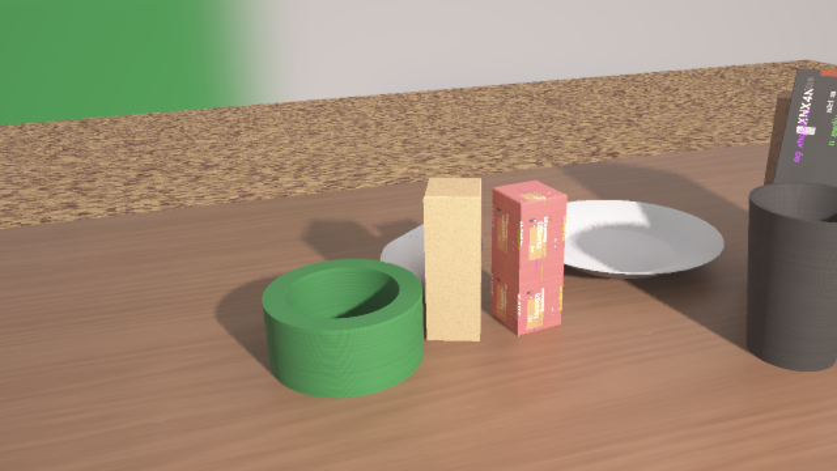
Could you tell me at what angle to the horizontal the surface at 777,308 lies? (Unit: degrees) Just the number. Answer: 84
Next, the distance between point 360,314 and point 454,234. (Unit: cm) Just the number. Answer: 10.2
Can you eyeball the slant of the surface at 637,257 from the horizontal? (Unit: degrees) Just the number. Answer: 0
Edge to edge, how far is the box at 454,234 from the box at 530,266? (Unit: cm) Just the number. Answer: 0.8
